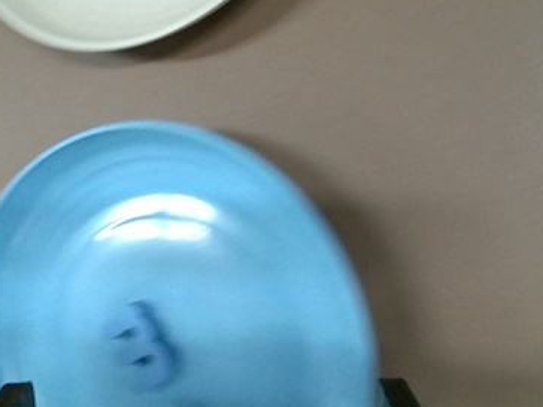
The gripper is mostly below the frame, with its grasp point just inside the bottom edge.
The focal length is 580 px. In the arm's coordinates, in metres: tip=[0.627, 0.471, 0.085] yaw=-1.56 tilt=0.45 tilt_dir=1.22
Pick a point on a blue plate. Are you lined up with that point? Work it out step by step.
Blue plate: pixel (154, 276)
Where the gripper would land: (300, 327)
Gap right in the picture ≈ -0.072 m
Gap up in the picture ≈ 0.019 m
Picture right, in the arm's axes = (cos(yaw), sin(yaw)) = (cos(-1.56), sin(-1.56)) = (0.011, -1.000)
Picture up, in the arm's axes = (-sin(yaw), cos(yaw)) = (1.000, 0.011)
Move = gap right × picture right + gap up × picture up = -0.072 × (0.011, -1.000) + 0.019 × (1.000, 0.011) = (0.018, 0.072) m
Goal = tip + move = (0.627, 0.471) + (0.018, 0.072) = (0.645, 0.543) m
Distance to move = √(0.018² + 0.072²) = 0.074 m
Lined up (within 0.02 m)? 0.074 ≥ 0.02, so no
